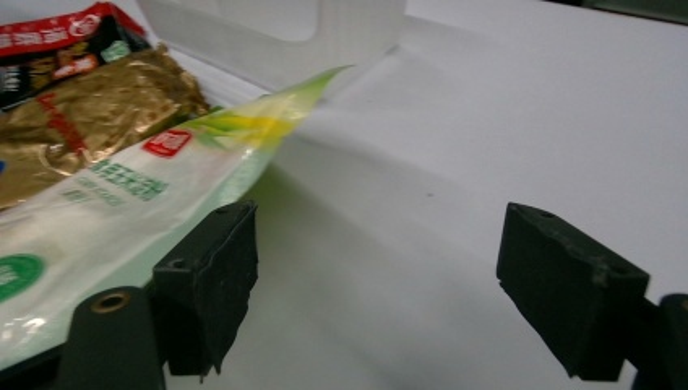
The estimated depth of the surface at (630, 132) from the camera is 22.9cm.
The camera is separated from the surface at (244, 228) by 8.6cm.
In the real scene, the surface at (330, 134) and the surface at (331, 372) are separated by 15.3cm, point to point.
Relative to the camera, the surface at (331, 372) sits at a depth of 14.3cm.
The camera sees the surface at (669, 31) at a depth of 31.0cm.
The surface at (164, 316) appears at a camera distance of 6.5cm.
